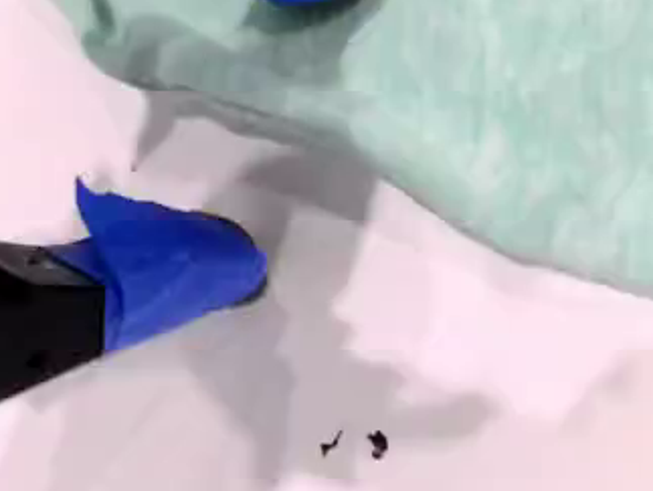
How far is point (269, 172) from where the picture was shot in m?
0.14

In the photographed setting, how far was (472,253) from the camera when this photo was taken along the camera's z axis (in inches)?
4.88

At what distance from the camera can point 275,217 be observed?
0.464ft

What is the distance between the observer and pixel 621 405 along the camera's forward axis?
11.0cm

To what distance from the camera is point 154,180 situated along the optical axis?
0.15 m

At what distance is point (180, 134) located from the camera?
15.4 cm

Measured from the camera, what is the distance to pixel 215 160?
149 millimetres
